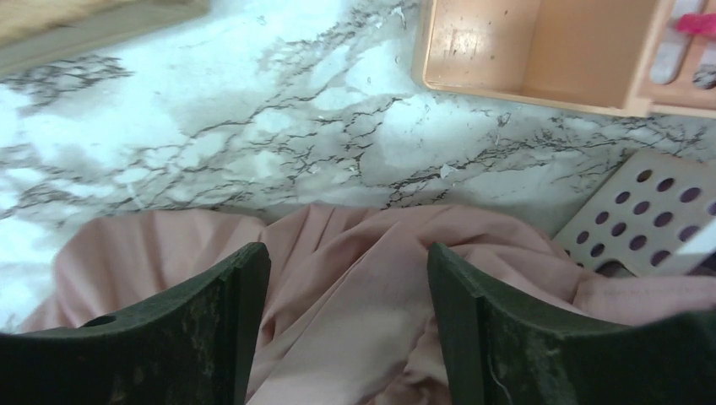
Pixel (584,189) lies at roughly 22 cm from the camera.
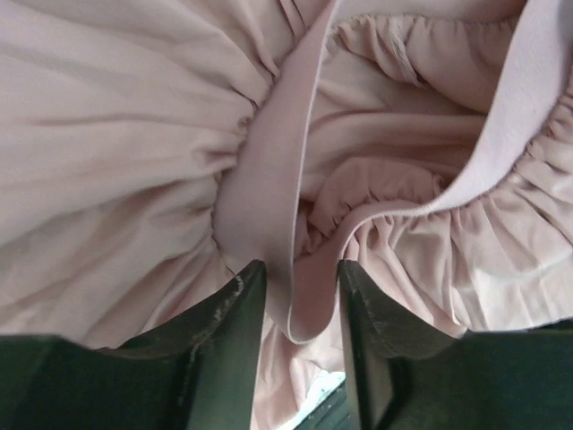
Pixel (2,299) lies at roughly 13 cm from the camera.
